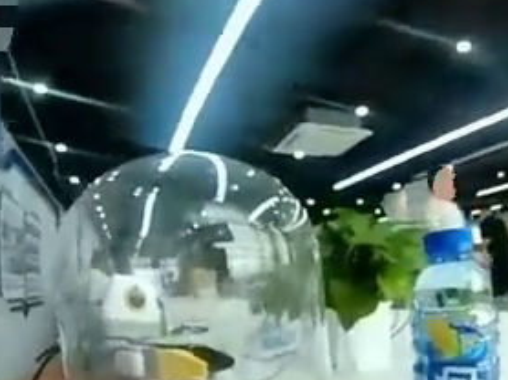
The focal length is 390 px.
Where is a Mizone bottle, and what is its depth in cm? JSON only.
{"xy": [455, 357], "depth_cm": 24.6}
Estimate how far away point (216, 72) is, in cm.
293.3
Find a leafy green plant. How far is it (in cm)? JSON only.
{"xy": [373, 265], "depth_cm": 66.1}
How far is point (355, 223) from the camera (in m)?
0.693
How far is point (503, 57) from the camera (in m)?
2.950
